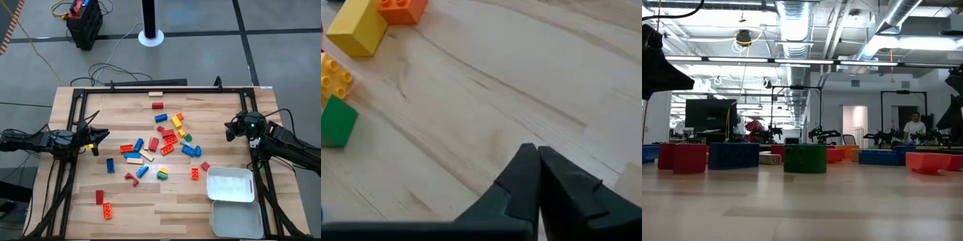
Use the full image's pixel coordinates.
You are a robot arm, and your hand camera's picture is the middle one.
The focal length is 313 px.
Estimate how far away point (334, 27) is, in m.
0.261
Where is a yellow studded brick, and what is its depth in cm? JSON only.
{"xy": [324, 75], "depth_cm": 24.1}
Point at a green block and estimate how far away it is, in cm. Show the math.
Location: (335, 121)
Edges: (326, 147), (343, 102)
Apparent size = √((343 − 326)² + (147 − 102)²) = 48 px
Real size ≈ 3.6 cm
Depth = focal length × real size ÷ apparent size = 313 × 3.6 ÷ 48 = 23.5 cm
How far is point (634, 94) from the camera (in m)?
0.196
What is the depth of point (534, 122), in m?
0.204
